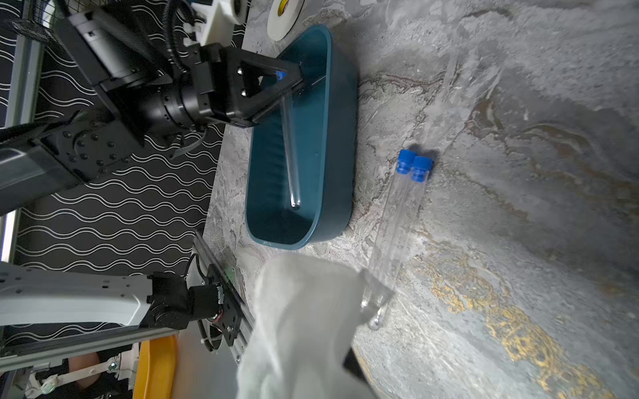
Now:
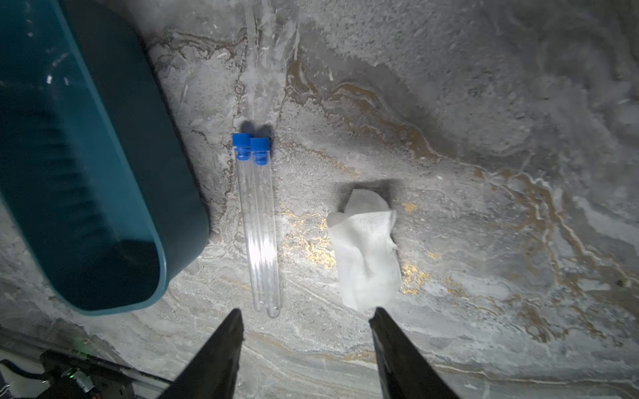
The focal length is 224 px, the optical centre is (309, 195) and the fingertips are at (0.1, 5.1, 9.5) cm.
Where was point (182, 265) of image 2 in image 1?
[315, 241]
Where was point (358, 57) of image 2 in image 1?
[572, 100]
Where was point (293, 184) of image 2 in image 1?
[442, 209]
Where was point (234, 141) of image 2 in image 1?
[400, 157]
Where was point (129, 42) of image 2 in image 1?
[352, 78]
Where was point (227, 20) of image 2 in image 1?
[430, 66]
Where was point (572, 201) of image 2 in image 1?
out of view
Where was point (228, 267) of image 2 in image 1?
[349, 262]
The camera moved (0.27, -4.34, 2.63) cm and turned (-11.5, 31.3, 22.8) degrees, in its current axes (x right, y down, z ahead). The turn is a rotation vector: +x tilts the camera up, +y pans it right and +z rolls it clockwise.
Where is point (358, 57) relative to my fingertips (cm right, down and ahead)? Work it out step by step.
Match in image 1: (572, 100)
Lens distortion: small
Without the rotation = (572, 100) rotated by (11.5, -31.3, -22.8) degrees = (352, 25)
Disparity in y = 25 - 57 = -32 px
Pixels from centre = 25 - 195 = -170 px
Depth = (focal length * move down - pixels from centre * move ahead) / disparity = (224 * (-4.34) - (-170) * 2.63) / (-32) = (-972.16 - (-447.1)) / (-32) = -525.06 / (-32) = 16.4 cm
Right of the camera ≈ 3.6 cm
Down from the camera ≈ -9.5 cm
Offset = (right, down, depth) - fingertips = (3.6, -9.5, 16.4) - (0.1, 5.1, 9.5) = (3.5, -14.6, 6.9) cm
Is that point where the fingertips would close? no
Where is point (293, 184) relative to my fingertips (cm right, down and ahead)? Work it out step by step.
Match in image 1: (442, 209)
Lens distortion: small
Without the rotation = (442, 209) rotated by (11.5, -31.3, -22.8) degrees = (298, 141)
Disparity in y = 141 - 184 = -43 px
Pixels from centre = 141 - 195 = -54 px
Depth = (focal length * move down - pixels from centre * move ahead) / disparity = (224 * (-4.34) - (-54) * 2.63) / (-43) = (-972.16 - (-142.02)) / (-43) = -830.14 / (-43) = 19.3 cm
Right of the camera = (x - centre x) * depth / focal length = (293 - 309) * 19.3 / 224 = -1.4 cm
Down from the camera = (y - centre y) * depth / focal length = (184 - 195) * 19.3 / 224 = -0.9 cm
Offset = (right, down, depth) - fingertips = (-1.4, -0.9, 19.3) - (0.1, 5.1, 9.5) = (-1.5, -6.0, 9.8) cm
Is that point where the fingertips would close? no
